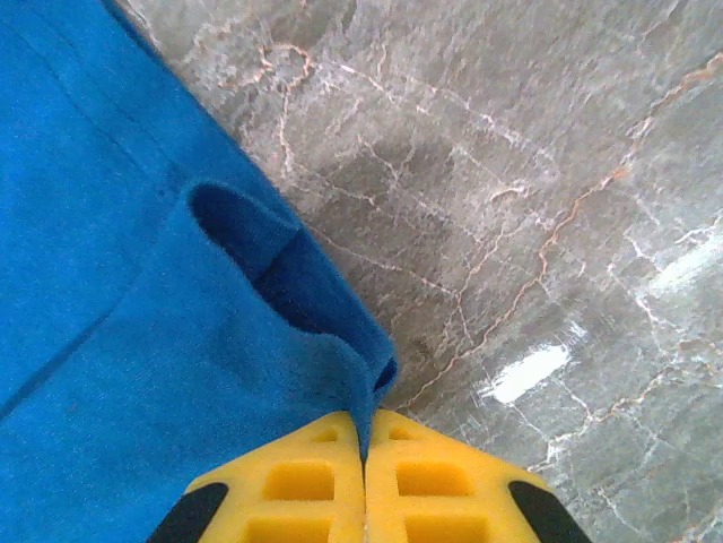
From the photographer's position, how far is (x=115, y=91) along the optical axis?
0.089 meters

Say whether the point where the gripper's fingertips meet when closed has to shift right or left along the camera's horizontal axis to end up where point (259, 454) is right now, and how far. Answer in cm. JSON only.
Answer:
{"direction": "left", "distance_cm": 1.8}

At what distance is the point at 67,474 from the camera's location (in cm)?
10.5

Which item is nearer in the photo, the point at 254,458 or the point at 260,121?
the point at 254,458

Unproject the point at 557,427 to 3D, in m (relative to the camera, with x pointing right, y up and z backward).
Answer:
(0.044, -0.036, -0.101)

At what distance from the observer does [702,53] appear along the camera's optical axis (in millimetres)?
87

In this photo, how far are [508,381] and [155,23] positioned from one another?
10.7cm

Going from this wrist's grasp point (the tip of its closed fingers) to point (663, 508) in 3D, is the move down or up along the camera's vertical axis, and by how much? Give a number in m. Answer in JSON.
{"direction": "down", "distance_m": 0.021}

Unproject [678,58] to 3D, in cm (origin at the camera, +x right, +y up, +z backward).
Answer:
(6.2, 4.2, -8.7)

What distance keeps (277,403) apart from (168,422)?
2.7cm

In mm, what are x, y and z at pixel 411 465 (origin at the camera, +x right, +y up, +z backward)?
(7, -31, -70)

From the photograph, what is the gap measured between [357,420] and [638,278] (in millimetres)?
67

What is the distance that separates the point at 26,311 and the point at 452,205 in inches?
3.85

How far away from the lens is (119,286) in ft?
0.319

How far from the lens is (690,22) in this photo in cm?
8.6

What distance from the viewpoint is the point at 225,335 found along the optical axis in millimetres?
96

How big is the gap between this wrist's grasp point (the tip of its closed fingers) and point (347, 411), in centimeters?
0.6

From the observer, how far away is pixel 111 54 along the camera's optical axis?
8.8 cm

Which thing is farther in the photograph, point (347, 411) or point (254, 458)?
point (347, 411)

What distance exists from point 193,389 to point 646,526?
0.363 feet

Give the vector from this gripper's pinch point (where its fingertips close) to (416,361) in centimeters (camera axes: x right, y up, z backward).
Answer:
(1.1, 1.4, -0.6)

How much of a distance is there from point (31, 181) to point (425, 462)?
97 millimetres

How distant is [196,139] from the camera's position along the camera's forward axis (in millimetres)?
91

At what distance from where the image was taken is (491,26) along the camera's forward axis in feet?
0.286

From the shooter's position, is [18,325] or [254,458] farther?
[18,325]
